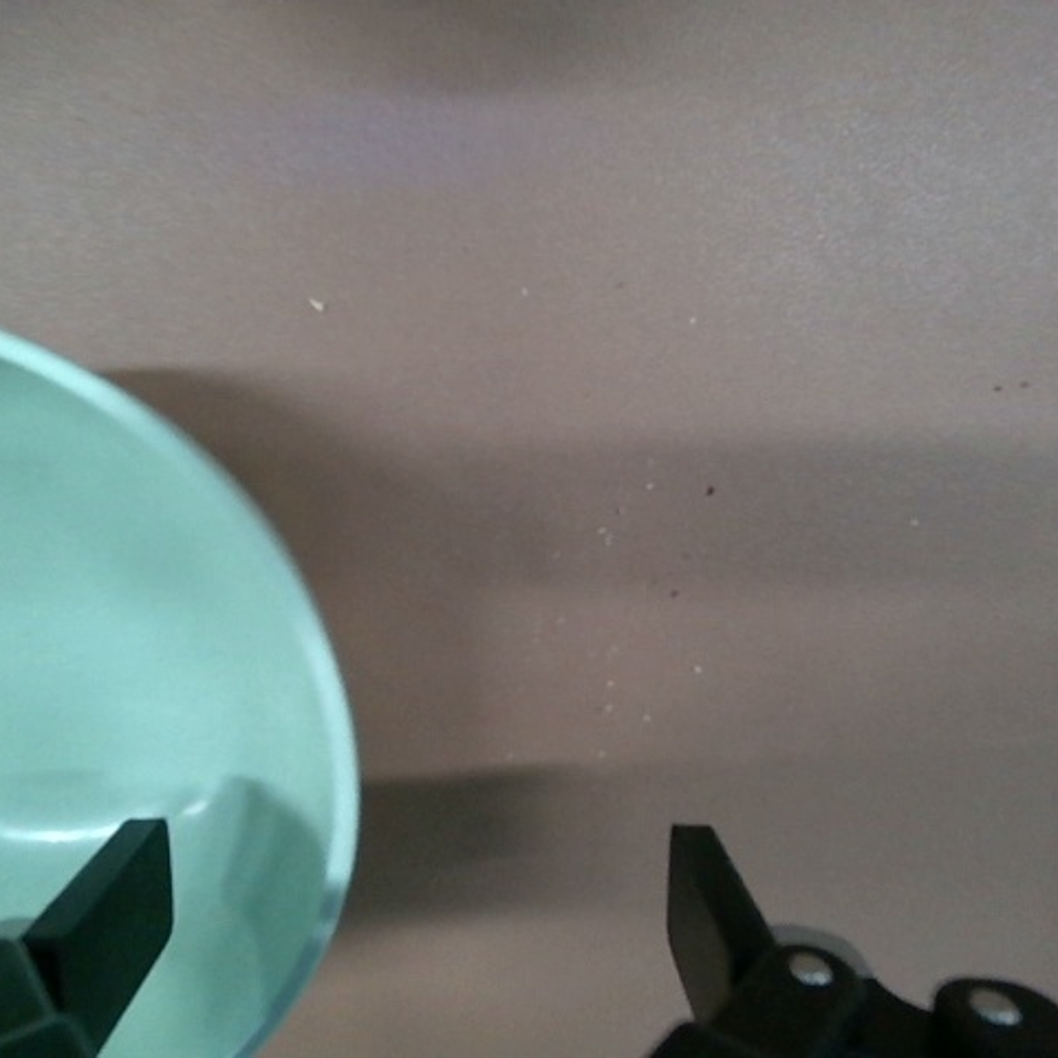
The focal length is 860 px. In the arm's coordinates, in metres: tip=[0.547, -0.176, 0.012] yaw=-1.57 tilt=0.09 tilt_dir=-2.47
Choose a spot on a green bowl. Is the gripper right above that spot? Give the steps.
Green bowl: pixel (45, 633)
Spot straight below the gripper: (427, 798)
Error right in the picture ≈ -0.074 m
Error up in the picture ≈ 0.039 m
Picture right, in the arm's axes = (cos(yaw), sin(yaw)) = (cos(-1.57), sin(-1.57)) = (0.001, -1.000)
Picture up, in the arm's axes = (-sin(yaw), cos(yaw)) = (1.000, 0.001)
Move = error right × picture right + error up × picture up = -0.074 × (0.001, -1.000) + 0.039 × (1.000, 0.001) = (0.039, 0.074) m
New position = tip + move = (0.547, -0.176) + (0.039, 0.074) = (0.586, -0.102) m
Length of the move = √(0.039² + 0.074²) = 0.084 m
Lined up (within 0.02 m)? 0.084 ≥ 0.02, so no
